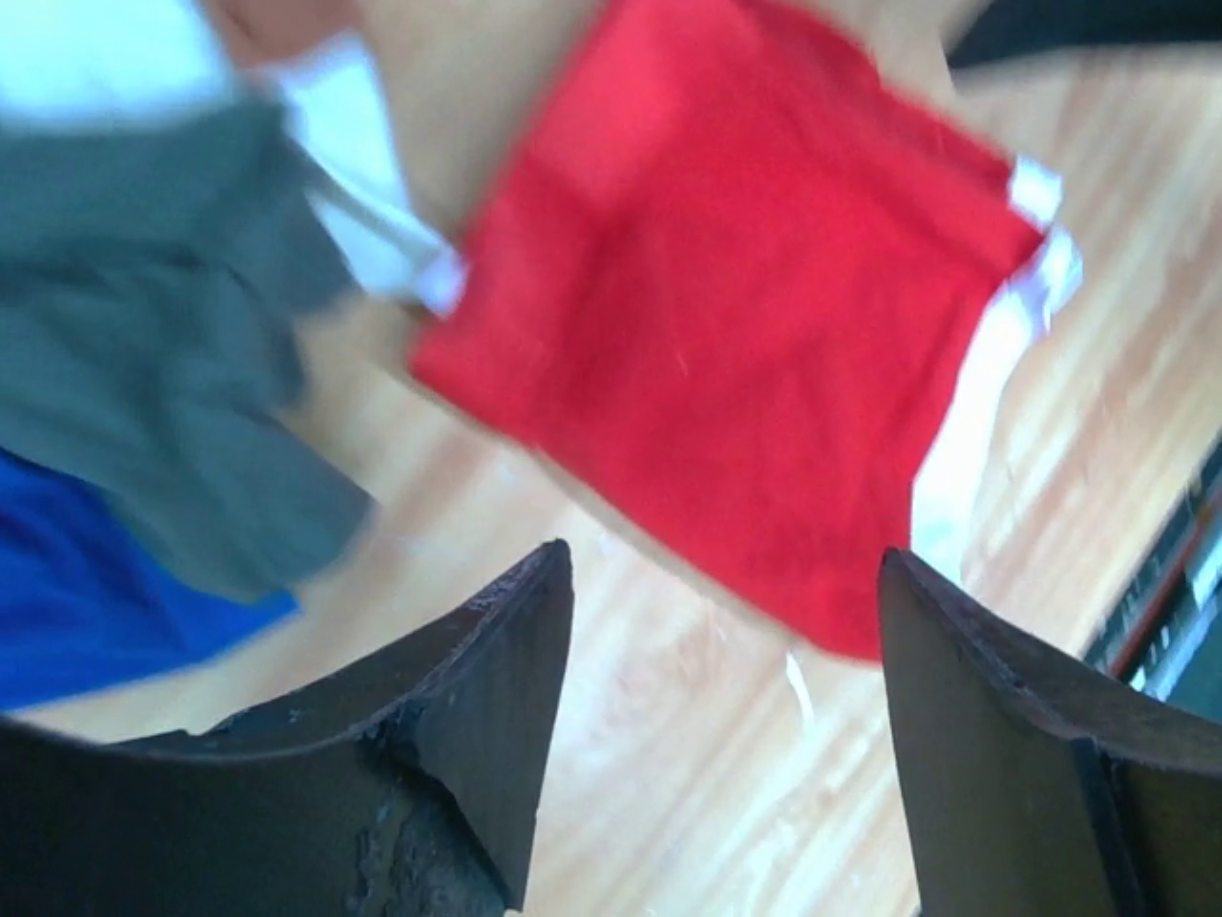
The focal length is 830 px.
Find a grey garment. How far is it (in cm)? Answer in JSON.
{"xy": [125, 256], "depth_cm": 18.5}
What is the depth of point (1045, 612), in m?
0.36
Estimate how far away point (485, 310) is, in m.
0.23
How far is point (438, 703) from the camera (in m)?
0.08
